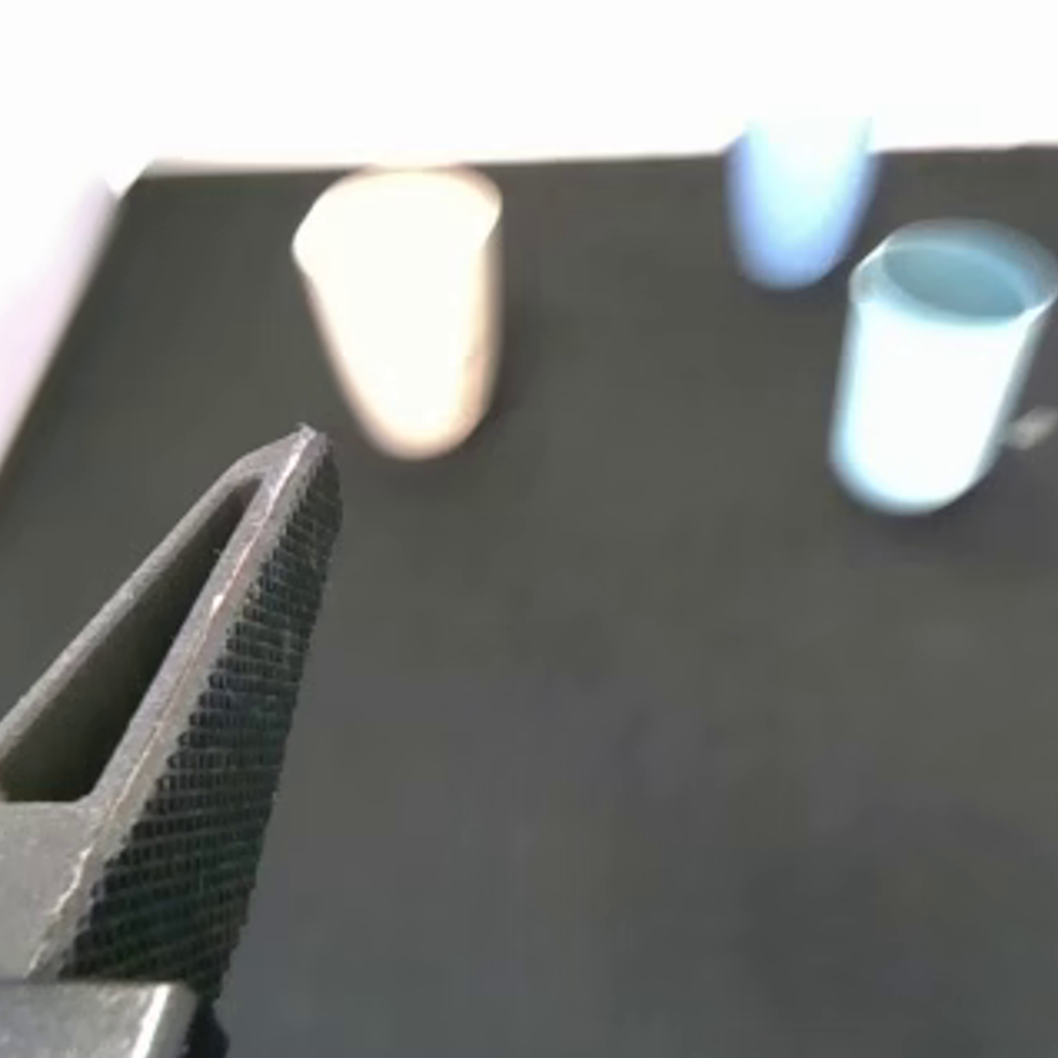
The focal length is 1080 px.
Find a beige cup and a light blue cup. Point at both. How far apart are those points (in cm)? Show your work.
Beige cup: pixel (400, 231), depth ≈ 47.1 cm
Light blue cup: pixel (953, 291), depth ≈ 45.7 cm
Offset across the image ≈ 24.0 cm
Depth offset = 47.1 − 45.7 = 1.4 cm
Distance = √(offset across the image² + depth offset²) = √(24.0² + 1.4²) = 24.0 cm
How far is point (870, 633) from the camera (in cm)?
42.5
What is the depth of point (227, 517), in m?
0.110
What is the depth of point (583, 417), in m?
0.520
